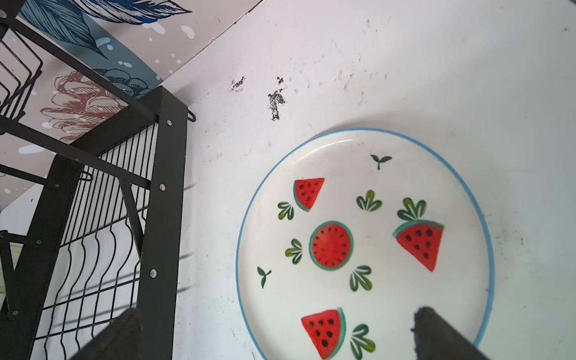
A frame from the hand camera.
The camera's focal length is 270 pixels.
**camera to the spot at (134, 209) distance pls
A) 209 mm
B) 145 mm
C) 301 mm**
C)

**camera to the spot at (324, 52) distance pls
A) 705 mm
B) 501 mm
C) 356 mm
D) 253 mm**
C)

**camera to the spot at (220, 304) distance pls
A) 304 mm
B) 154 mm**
A)

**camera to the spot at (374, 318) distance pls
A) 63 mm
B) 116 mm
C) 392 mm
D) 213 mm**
D)

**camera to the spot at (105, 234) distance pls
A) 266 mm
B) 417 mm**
B)

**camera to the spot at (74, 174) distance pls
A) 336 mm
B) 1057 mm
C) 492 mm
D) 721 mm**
C)

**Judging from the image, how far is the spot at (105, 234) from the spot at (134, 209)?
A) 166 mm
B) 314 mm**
A)

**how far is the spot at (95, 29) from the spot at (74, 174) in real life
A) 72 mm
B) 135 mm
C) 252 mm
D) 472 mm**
C)

